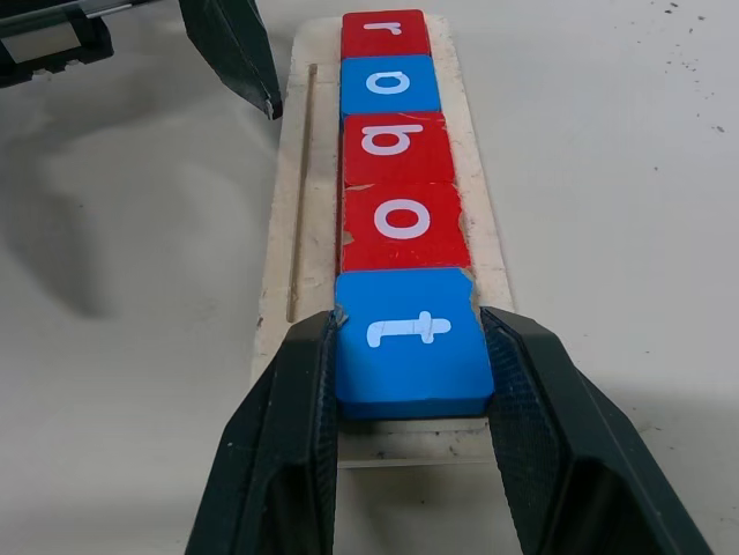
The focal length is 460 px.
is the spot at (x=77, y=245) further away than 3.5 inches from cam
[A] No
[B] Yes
B
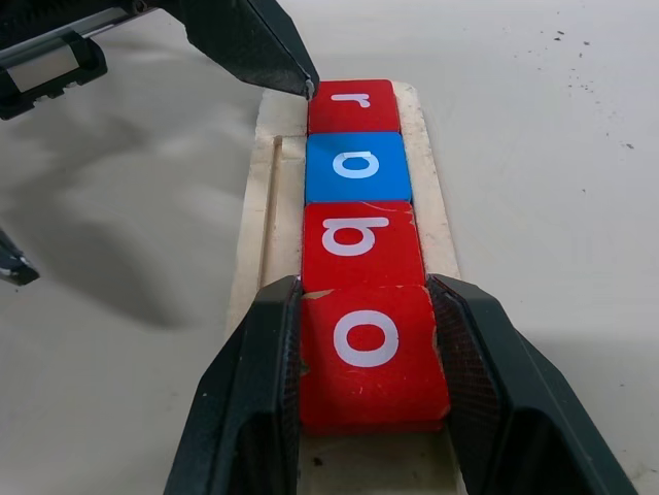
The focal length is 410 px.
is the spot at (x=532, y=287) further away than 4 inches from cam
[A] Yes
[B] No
A
